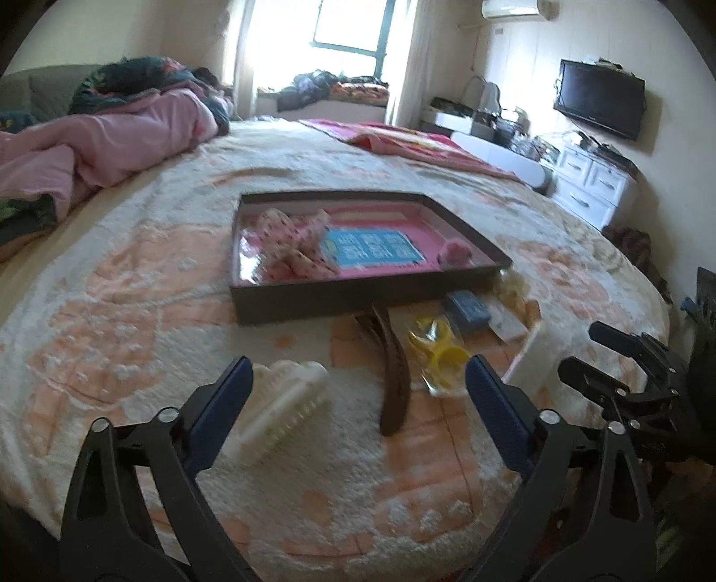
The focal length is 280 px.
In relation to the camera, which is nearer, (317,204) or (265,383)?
(265,383)

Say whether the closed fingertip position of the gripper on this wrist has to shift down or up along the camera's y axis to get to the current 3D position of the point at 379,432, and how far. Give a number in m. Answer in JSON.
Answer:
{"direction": "down", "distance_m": 0.057}

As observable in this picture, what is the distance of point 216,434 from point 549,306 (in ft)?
1.184

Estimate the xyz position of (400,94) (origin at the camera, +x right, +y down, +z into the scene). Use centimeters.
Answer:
(45.4, -198.5, 234.6)

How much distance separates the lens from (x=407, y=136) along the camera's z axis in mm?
1317

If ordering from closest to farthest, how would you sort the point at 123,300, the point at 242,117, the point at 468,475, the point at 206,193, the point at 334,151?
the point at 468,475 → the point at 123,300 → the point at 206,193 → the point at 334,151 → the point at 242,117

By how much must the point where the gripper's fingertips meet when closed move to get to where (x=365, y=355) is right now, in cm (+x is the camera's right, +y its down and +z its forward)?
(0.7, 1.8, 7.4)

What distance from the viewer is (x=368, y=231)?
368 mm

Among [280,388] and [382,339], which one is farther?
[382,339]

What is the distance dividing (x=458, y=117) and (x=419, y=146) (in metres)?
1.633

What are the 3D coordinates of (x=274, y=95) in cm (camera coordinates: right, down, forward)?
(-82.1, -190.0, 220.0)

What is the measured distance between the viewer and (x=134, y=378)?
14.4cm

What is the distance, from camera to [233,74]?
5.748ft

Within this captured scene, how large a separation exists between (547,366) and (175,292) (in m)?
0.348

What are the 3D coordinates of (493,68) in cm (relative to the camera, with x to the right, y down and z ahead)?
(141.9, -225.9, 193.4)

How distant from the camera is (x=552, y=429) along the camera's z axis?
5.4cm

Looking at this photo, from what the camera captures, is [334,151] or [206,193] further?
[334,151]

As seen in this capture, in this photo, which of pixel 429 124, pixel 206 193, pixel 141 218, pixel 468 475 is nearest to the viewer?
pixel 468 475

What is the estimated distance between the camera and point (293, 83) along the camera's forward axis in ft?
7.365

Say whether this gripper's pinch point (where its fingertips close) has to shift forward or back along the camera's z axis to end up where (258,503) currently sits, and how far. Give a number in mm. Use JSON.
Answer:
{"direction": "back", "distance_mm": 23}

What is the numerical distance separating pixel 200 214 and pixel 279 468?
1.243 feet

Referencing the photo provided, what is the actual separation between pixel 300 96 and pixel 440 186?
2.388m

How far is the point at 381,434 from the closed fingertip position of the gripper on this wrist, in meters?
0.065

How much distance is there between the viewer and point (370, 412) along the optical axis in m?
0.165

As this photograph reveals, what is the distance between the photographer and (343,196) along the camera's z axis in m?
0.410

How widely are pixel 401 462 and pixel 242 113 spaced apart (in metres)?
2.764

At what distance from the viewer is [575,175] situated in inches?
48.70
